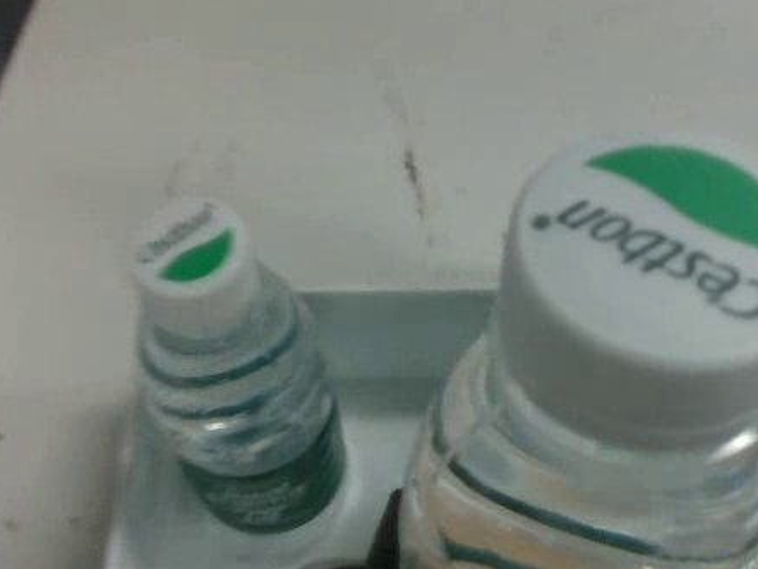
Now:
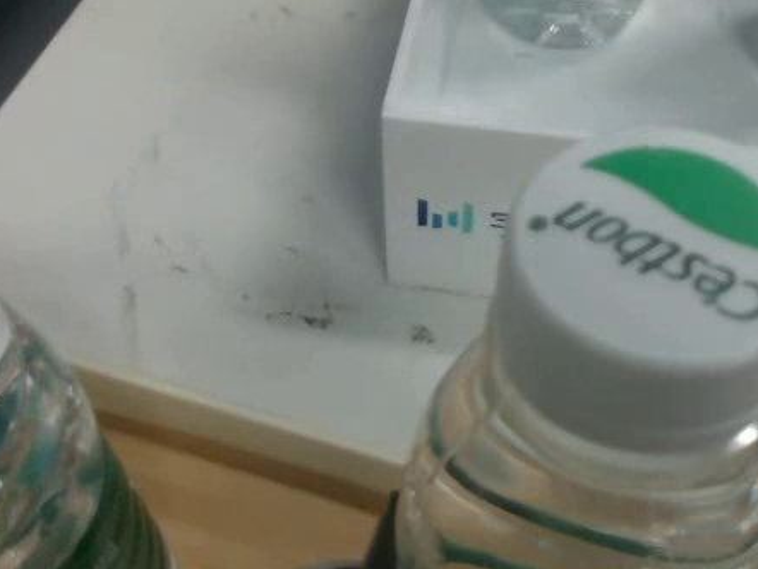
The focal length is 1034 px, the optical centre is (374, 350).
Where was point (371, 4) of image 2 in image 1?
[93, 507]
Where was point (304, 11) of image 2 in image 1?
[27, 526]
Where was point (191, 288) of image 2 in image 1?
out of view
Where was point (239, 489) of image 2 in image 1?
out of view
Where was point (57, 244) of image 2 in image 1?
out of view
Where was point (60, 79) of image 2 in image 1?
out of view
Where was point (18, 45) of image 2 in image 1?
out of view
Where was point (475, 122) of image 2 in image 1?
out of view
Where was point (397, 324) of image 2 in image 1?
out of view
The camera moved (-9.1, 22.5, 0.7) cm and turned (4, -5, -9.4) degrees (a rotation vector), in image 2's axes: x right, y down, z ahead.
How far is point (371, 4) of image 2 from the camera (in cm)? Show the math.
Same point in image 1: (93, 507)
Lens distortion: small
With the camera's turn undone = (93, 507) rotated by (-4, 5, 9.4) degrees = (158, 537)
Disparity in y = 537 - 4 = 533 px
Pixels from centre = 537 - 350 = 187 px
Depth = (focal length * move down - pixels from centre * move ahead) / disparity = (1034 * 22.5 - 187 * 0.7) / 533 = (23265 - 130.9) / 533 = 23134.1 / 533 = 43.4 cm
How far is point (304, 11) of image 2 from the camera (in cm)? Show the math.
Same point in image 1: (27, 526)
Lens distortion: small
With the camera's turn undone = (27, 526) rotated by (-4, 5, 9.4) degrees = (92, 544)
Disparity in y = 544 - 11 = 533 px
Pixels from centre = 544 - 350 = 194 px
Depth = (focal length * move down - pixels from centre * move ahead) / disparity = (1034 * 22.5 - 194 * 0.7) / 533 = (23265 - 135.8) / 533 = 23129.2 / 533 = 43.4 cm
